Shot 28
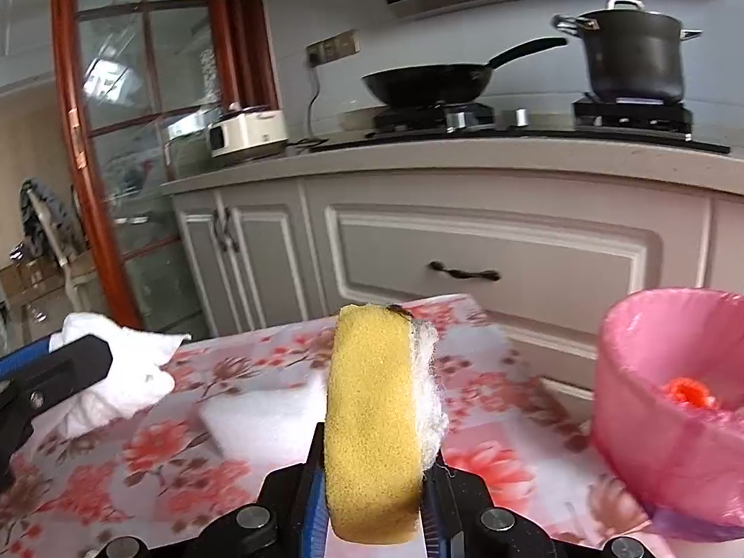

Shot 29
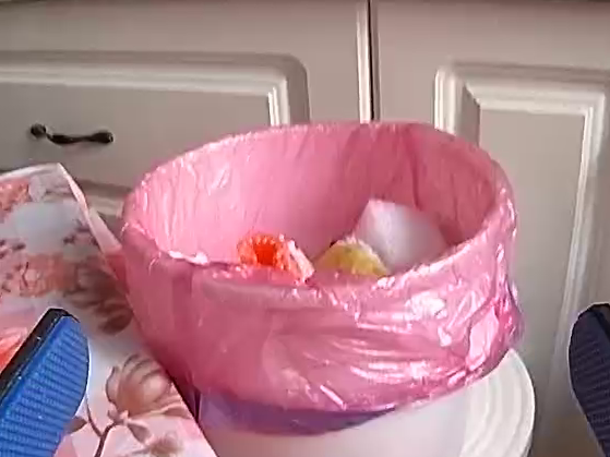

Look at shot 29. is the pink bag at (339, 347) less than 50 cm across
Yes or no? yes
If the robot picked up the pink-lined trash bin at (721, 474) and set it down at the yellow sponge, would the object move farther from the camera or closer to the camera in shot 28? closer
